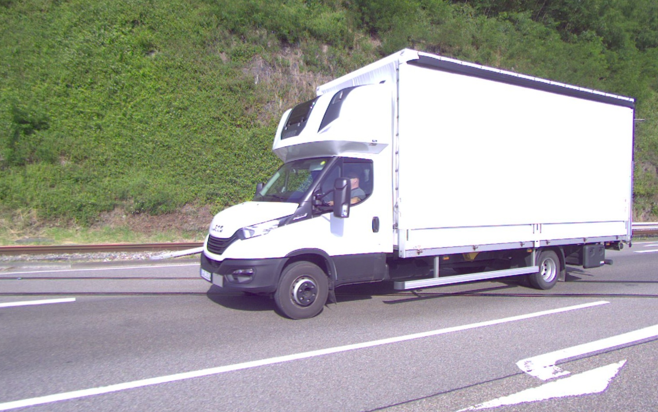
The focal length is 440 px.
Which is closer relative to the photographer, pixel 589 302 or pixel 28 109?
pixel 589 302

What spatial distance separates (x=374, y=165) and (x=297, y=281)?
197cm

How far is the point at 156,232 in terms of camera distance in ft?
54.1

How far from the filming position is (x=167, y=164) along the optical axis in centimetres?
1953

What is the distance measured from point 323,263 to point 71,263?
7488 mm

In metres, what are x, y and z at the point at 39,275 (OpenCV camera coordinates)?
(-5.83, 1.34, 8.69)

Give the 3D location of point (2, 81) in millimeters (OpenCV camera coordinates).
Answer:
(-15580, -5710, 20477)

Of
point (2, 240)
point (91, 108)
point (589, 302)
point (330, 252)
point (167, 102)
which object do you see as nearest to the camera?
point (330, 252)

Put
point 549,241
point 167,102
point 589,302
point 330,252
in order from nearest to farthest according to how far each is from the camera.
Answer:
point 330,252, point 589,302, point 549,241, point 167,102

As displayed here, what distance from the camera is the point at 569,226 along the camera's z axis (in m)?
8.31

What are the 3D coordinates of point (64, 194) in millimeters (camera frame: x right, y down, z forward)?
(-10174, -436, 16618)

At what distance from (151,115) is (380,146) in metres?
18.4

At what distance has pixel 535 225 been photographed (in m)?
7.83

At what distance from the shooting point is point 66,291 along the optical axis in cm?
736

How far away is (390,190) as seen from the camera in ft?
19.3

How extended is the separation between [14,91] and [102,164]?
6441mm

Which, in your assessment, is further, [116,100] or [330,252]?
[116,100]

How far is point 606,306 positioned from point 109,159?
1845cm

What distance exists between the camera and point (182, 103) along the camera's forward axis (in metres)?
22.4

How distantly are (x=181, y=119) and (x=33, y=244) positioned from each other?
31.4 feet

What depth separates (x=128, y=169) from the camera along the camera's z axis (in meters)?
18.5

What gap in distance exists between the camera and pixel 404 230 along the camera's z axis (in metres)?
6.63

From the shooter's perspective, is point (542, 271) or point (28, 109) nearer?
point (542, 271)
